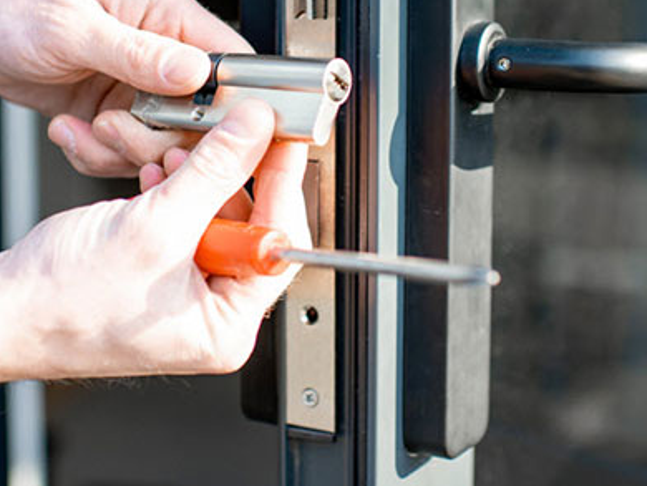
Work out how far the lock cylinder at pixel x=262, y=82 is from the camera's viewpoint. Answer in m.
0.665 m.
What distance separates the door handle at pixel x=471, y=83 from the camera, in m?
0.667 m.
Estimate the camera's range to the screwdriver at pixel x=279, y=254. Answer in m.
0.638 m.
